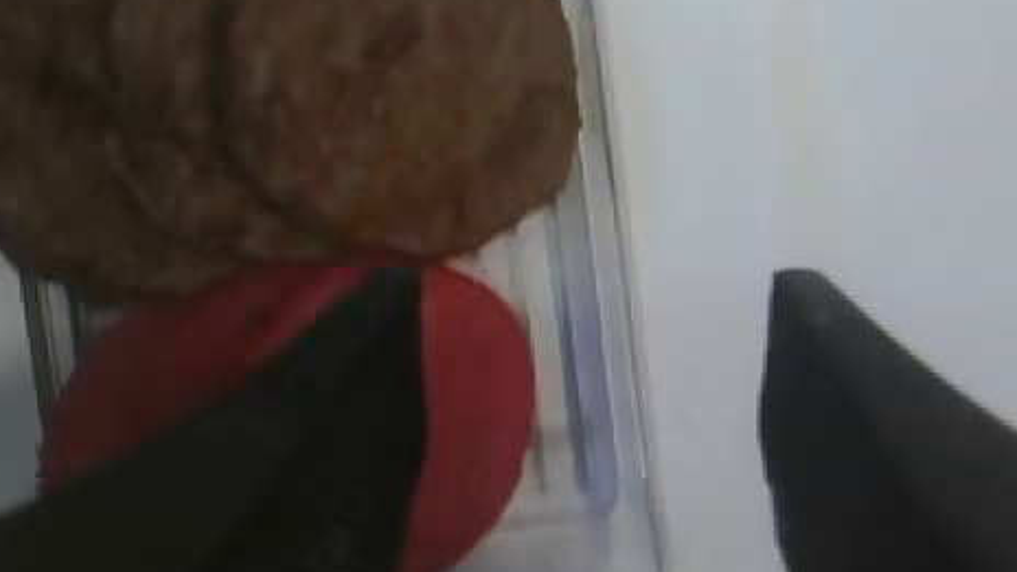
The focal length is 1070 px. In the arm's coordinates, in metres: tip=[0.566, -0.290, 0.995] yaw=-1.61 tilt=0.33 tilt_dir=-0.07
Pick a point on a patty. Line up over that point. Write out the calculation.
Patty: pixel (400, 69)
Where the gripper would land: (588, 190)
Gap right in the image ~ -0.044 m
Gap up in the image ~ 0.032 m
Image right, in the arm's axes = (cos(yaw), sin(yaw)) = (cos(-1.61), sin(-1.61)) = (-0.039, -0.999)
Image up, in the arm's axes = (-sin(yaw), cos(yaw)) = (0.999, -0.039)
Move = gap right * image right + gap up * image up = -0.044 * (-0.039, -0.999) + 0.032 * (0.999, -0.039) = (0.034, 0.043) m
Target = tip + move = (0.566, -0.290) + (0.034, 0.043) = (0.600, -0.247) m
Length of the move = sqrt(0.034**2 + 0.043**2) = 0.055 m
Lined up before the move (within 0.02 m)? 0.055 >= 0.02, so no
